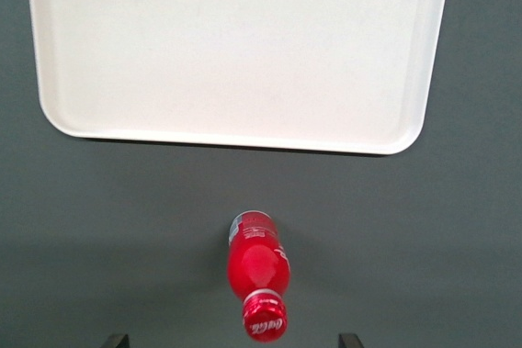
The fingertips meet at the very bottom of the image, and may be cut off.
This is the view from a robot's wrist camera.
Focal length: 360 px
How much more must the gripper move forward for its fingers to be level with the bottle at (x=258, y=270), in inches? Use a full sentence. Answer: Only counting the approach direction, the bottle at (x=258, y=270) is forward of the fingertip plane by 4.0 in.
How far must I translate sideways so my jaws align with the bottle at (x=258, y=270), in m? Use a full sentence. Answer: The off-center distance of the bottle at (x=258, y=270) from the gripper centerline is 0.014 m right.
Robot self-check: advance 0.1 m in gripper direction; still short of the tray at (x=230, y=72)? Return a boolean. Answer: true
